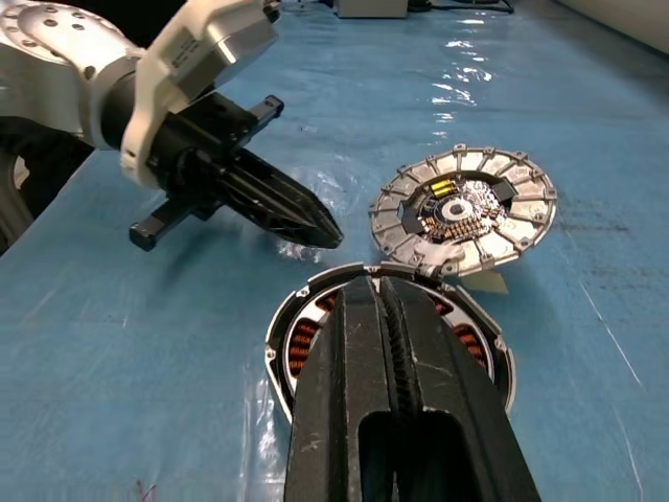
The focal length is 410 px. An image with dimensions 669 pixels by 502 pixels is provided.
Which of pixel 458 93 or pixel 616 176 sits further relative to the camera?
pixel 458 93

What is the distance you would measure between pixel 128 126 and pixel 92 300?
9.3cm

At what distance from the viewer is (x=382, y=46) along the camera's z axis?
0.583m

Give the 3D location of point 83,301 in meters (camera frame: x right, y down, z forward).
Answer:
(-0.128, 0.024, 0.211)

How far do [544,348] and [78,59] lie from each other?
0.273 meters

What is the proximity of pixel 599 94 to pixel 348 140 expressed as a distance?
0.330 metres

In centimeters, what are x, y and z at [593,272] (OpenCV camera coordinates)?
(15.6, 1.1, 24.5)

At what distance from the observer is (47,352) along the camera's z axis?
7.38 inches

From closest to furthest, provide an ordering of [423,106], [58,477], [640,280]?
1. [58,477]
2. [640,280]
3. [423,106]

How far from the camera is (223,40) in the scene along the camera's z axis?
16.6 centimetres

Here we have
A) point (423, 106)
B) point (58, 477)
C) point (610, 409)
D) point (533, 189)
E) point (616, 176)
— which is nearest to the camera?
point (58, 477)

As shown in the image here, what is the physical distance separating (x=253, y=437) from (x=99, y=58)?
198mm

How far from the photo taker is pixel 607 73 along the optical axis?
53.8cm

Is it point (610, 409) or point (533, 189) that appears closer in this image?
point (610, 409)

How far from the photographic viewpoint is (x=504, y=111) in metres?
0.427

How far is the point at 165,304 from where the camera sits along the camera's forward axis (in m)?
0.211

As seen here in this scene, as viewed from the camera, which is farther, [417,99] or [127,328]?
[417,99]

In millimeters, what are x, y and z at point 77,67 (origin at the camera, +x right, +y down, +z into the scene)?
(-127, -94, 204)

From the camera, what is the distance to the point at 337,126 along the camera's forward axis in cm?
37.9

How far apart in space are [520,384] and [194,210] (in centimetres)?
19.0

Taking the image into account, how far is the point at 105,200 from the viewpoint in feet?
0.909

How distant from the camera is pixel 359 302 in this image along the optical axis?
0.086m
